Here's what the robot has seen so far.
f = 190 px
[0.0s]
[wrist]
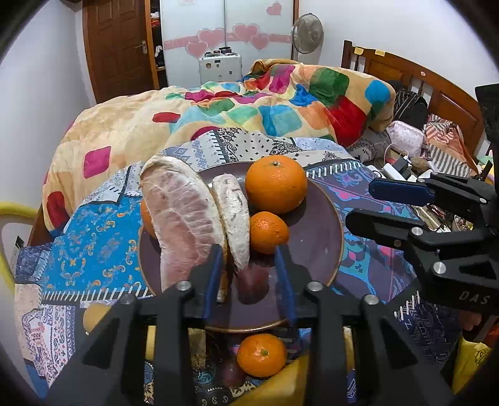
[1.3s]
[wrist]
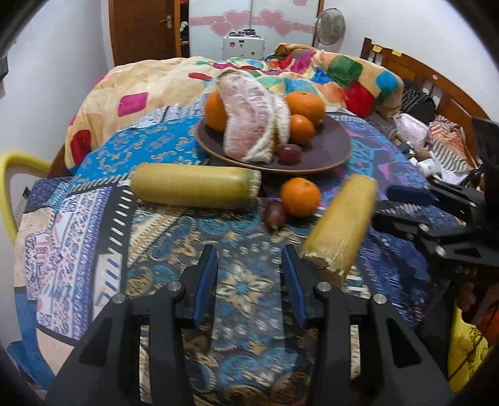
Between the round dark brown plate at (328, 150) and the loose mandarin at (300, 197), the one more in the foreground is the loose mandarin.
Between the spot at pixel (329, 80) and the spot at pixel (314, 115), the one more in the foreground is the spot at pixel (314, 115).
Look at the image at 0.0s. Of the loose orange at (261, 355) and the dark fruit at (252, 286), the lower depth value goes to the loose orange.
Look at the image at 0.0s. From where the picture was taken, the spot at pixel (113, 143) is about 39 cm away.
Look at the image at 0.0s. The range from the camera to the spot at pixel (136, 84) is 174 cm.
